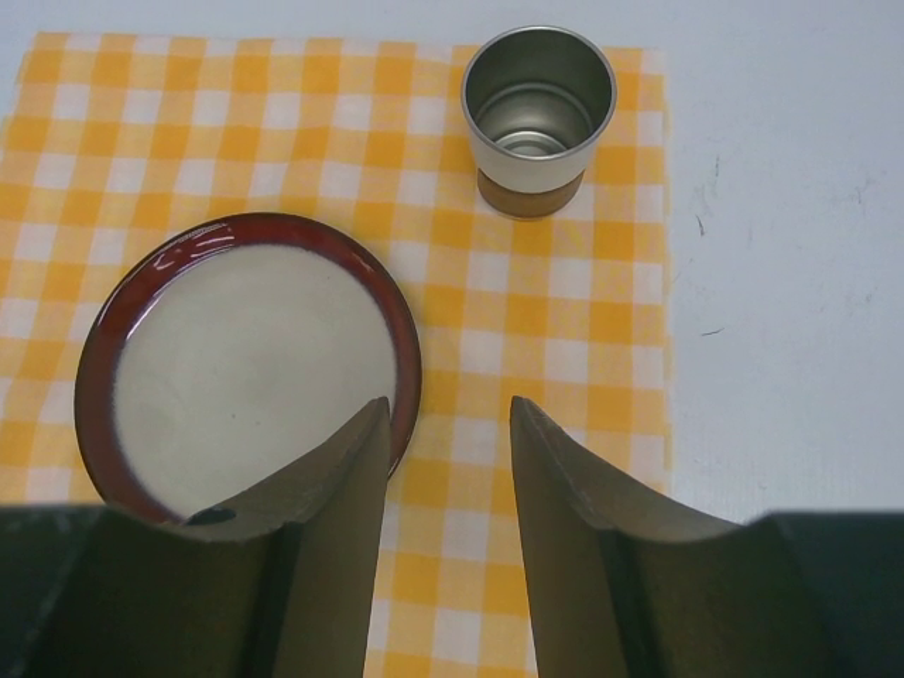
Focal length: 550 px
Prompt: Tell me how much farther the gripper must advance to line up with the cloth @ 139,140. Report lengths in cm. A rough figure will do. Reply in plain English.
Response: The cloth @ 139,140 lies ahead of the gripper tips, along the gripper axis, by 27 cm.

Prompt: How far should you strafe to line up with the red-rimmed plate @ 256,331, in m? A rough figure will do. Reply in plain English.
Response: The left-right offset of the red-rimmed plate @ 256,331 with respect to the end effector is 0.12 m left.

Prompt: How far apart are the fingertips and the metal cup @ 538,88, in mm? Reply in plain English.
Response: The straight-line distance between the gripper tips and the metal cup @ 538,88 is 244 mm.

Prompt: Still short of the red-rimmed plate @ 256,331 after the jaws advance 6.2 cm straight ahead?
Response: Yes

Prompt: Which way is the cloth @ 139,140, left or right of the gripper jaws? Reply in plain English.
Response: Measured against the claw, the cloth @ 139,140 lies left.

